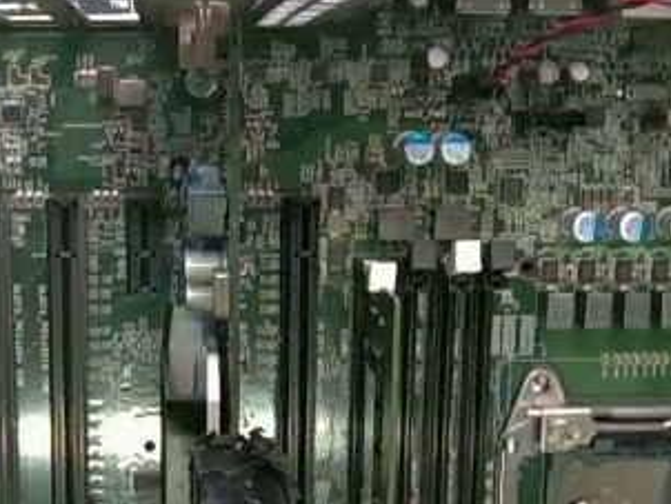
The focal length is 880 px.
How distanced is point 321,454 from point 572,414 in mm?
70

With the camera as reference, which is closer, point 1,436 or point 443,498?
point 1,436

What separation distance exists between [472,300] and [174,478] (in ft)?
0.308

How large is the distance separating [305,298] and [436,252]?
3.6cm

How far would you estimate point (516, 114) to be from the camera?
0.788 ft

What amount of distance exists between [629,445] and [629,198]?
0.225 feet

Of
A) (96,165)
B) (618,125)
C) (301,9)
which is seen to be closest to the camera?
(301,9)

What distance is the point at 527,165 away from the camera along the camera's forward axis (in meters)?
0.244

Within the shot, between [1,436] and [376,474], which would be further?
[376,474]

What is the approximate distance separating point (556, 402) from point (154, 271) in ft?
0.382

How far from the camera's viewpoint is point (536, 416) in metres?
0.255

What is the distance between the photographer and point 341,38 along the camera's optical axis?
0.753 feet

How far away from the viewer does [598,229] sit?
0.809ft

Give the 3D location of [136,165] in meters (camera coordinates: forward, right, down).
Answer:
(0.225, -0.052, -0.023)

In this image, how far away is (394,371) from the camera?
23.6 centimetres

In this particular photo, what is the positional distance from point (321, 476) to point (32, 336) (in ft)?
0.287

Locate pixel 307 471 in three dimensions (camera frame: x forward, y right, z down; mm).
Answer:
(243, -8, 59)

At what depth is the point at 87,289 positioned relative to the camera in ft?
0.745

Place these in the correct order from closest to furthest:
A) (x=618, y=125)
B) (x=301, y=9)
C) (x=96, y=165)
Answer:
(x=301, y=9)
(x=96, y=165)
(x=618, y=125)

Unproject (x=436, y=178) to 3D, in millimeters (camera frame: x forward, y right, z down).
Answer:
(240, 26, -20)

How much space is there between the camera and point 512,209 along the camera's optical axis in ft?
0.804

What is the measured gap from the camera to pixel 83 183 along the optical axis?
22.3 cm
